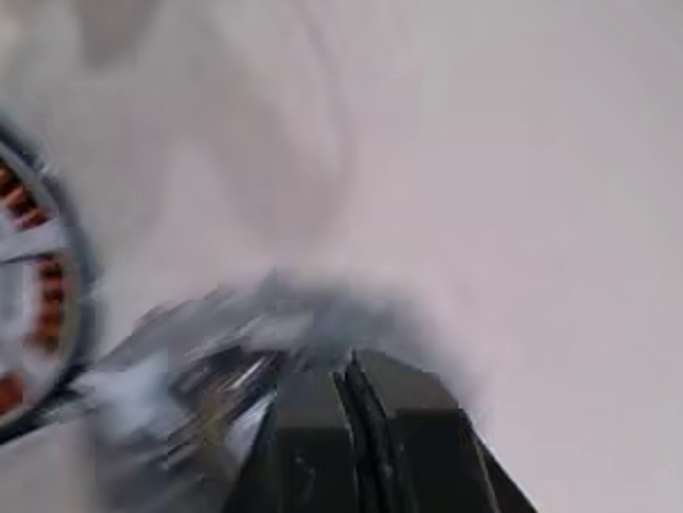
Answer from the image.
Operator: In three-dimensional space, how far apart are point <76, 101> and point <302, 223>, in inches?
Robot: Roughly 4.2 in in a straight line.
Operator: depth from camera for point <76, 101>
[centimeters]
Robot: Roughly 29.1 cm from the viewpoint.
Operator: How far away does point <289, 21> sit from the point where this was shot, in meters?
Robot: Roughly 0.404 m.
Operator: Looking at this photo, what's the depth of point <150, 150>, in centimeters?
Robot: That's 31.0 cm.
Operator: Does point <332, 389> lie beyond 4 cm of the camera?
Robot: Yes.
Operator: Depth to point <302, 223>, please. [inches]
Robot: 14.2 in from the camera.
